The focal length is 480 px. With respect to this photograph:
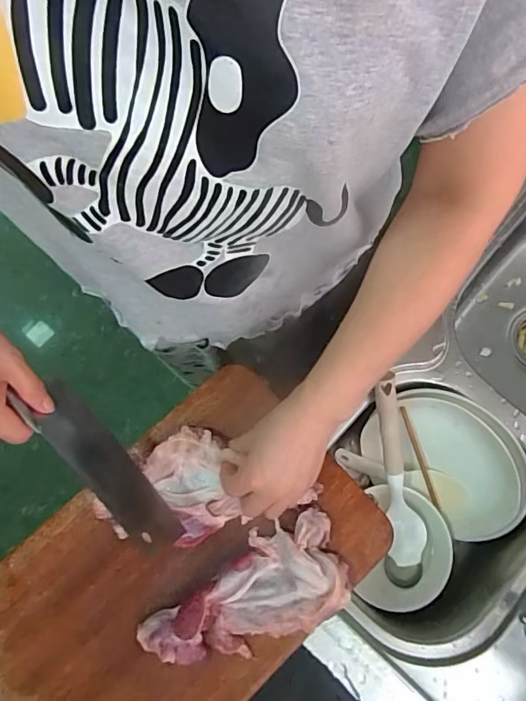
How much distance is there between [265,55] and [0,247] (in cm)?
162.2

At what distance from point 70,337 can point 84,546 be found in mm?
959

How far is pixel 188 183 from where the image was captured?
26.5 cm

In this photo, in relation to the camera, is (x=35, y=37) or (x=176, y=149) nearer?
(x=35, y=37)

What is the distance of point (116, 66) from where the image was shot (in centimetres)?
20.7

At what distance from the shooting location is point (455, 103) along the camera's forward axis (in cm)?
26.9

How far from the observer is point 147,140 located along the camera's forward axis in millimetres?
238

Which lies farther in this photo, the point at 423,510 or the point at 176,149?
the point at 423,510

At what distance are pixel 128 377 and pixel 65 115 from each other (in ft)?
3.913

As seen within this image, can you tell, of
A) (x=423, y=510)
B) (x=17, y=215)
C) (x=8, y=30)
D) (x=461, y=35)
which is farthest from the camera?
(x=423, y=510)

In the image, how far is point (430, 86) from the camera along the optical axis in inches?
9.75

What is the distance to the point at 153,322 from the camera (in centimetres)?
47.4

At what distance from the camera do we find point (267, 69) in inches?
7.96

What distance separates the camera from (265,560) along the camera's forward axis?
19.47 inches

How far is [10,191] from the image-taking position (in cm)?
31.5

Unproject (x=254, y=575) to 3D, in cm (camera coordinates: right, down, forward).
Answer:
(-0.7, 22.5, 48.9)

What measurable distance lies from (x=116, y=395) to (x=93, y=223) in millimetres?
1111

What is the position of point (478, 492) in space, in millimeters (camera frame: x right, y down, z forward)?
(277, 181, 609)

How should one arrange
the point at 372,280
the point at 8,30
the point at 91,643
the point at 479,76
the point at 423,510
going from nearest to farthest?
the point at 8,30
the point at 479,76
the point at 372,280
the point at 91,643
the point at 423,510

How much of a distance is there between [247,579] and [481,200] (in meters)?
0.407

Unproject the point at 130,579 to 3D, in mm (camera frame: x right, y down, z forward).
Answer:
(-134, 233, 505)

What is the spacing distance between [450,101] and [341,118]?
8.9 centimetres
